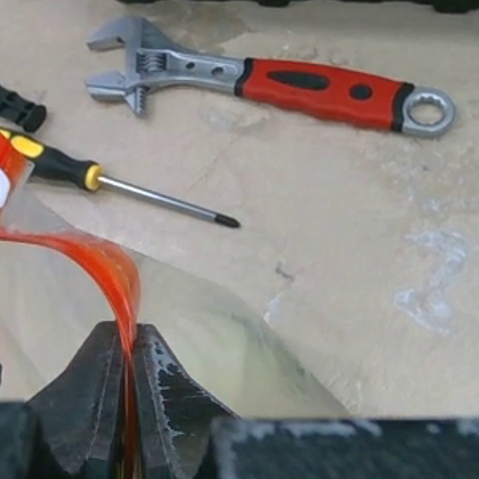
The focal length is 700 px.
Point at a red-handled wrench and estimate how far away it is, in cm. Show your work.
Pixel: (344, 95)
Opposite edges: (126, 62), (429, 137)
Span in pixels = √((429 - 126)² + (137 - 62)²) = 312 px
Physical span ≈ 20.6 cm
Depth = focal length × physical span / span in pixels = 700 × 20.6 / 312 = 46.2 cm
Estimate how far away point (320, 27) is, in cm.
47.8
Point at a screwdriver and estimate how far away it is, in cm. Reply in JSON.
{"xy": [63, 170], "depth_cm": 46.2}
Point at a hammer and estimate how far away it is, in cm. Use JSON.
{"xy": [0, 101], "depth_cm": 51.8}
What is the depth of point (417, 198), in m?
0.401
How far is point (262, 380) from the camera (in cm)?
37.1
